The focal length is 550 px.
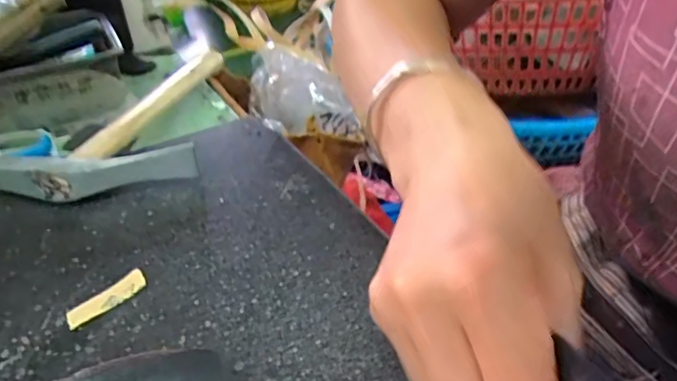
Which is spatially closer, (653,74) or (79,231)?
(653,74)

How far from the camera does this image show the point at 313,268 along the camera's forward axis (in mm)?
281

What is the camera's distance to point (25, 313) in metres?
0.263

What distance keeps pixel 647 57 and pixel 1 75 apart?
1.386 ft

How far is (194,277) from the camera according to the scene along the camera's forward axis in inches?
10.88

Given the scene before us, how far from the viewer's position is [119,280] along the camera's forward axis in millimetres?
275

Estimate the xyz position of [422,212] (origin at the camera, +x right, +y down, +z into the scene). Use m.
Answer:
(0.029, 0.008, 0.189)

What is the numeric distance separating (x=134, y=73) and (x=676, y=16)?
455 millimetres

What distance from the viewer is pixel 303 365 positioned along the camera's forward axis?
23.5 cm

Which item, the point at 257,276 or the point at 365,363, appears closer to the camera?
the point at 365,363

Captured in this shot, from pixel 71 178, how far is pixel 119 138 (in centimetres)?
6.2

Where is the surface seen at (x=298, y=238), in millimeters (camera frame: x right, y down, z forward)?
(-22, 26, 300)

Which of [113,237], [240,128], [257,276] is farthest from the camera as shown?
[240,128]

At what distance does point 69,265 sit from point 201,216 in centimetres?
7.3

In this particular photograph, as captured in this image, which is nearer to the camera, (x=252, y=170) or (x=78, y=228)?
(x=78, y=228)

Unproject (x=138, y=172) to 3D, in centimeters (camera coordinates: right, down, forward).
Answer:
(-12.1, -1.1, 32.9)

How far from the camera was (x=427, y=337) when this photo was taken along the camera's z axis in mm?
165

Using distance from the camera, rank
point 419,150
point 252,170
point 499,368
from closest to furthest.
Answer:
point 499,368 < point 419,150 < point 252,170

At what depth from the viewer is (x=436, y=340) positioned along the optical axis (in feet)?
0.531

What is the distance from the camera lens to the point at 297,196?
331 mm

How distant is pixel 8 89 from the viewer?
414mm

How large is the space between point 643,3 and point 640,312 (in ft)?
0.488

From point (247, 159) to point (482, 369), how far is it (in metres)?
0.245
